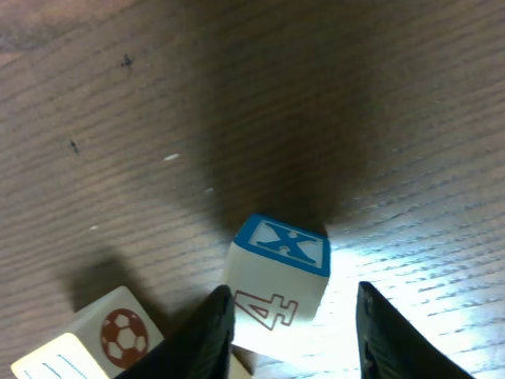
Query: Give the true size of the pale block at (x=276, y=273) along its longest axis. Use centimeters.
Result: around 4.1 cm
